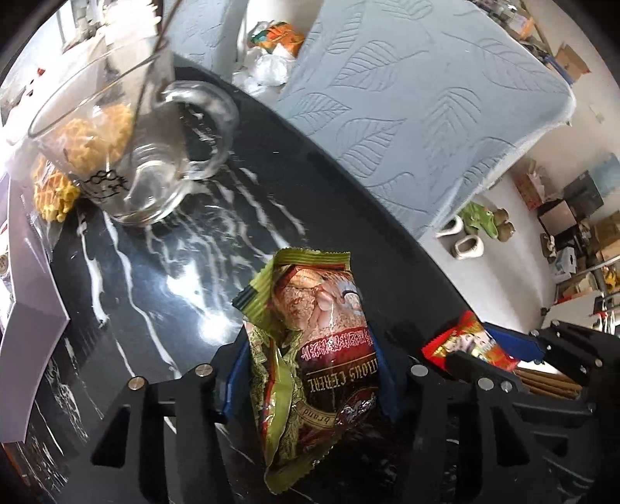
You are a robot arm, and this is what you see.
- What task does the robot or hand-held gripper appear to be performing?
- Grasping a packaged snack
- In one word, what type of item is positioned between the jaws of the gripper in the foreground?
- Packet
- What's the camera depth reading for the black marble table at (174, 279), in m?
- about 0.132 meters
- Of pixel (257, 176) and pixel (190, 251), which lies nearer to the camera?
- pixel (190, 251)
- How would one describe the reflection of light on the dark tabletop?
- Bright, glossy glare
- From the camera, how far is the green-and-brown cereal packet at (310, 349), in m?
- about 0.086 meters
